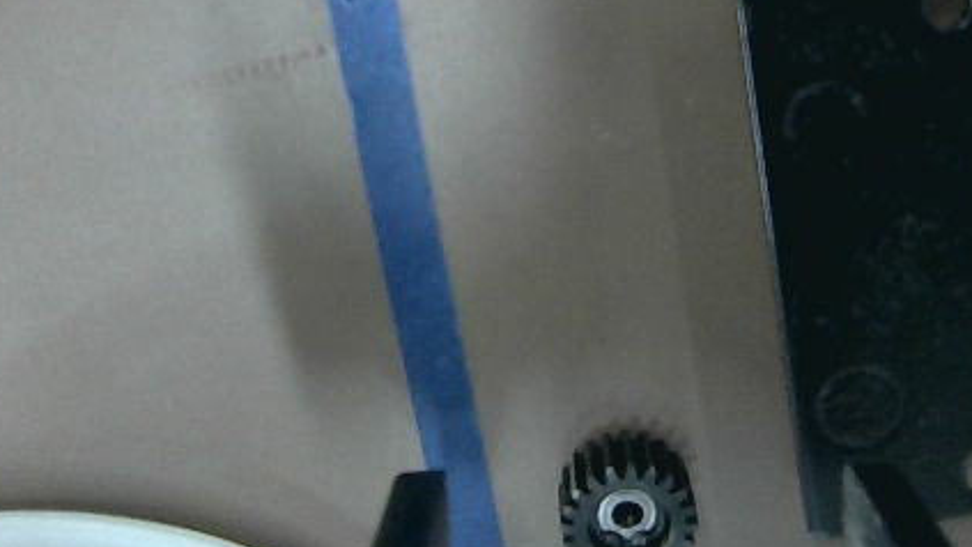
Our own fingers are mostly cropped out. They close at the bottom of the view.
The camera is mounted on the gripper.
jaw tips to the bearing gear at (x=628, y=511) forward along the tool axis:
1.0 centimetres
